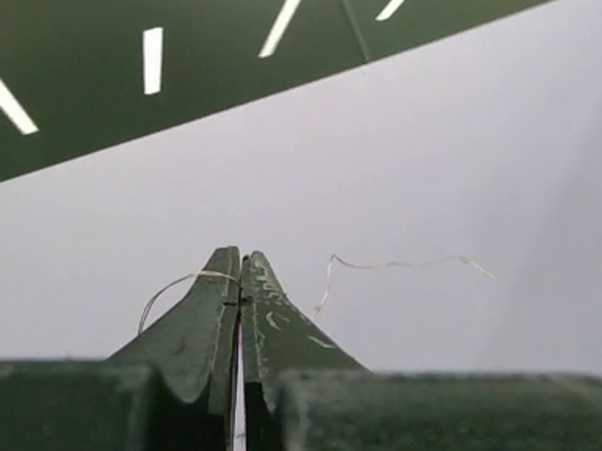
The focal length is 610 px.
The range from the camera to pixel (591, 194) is 82.8 cm.
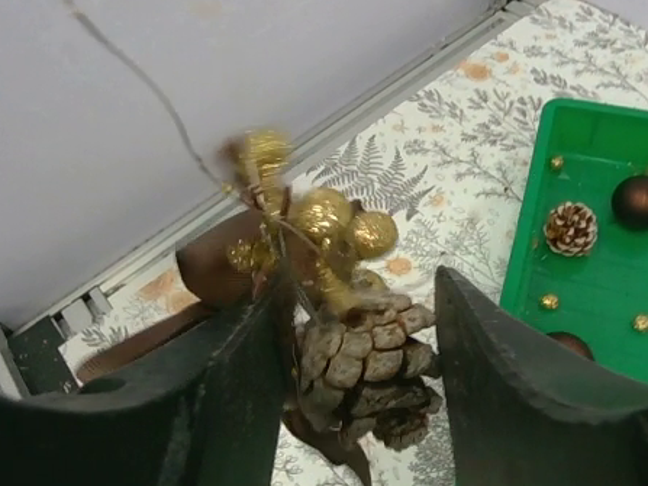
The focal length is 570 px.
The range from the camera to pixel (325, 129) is 63.5 cm.
